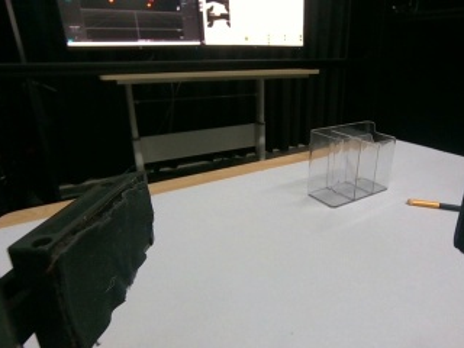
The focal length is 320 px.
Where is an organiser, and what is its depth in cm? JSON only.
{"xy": [351, 163], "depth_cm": 44.0}
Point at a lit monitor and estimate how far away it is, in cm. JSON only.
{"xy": [186, 22], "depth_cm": 157.1}
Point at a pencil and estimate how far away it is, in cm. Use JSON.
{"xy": [432, 203], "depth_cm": 45.4}
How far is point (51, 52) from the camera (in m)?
1.40
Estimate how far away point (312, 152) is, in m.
0.46
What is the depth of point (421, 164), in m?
0.63
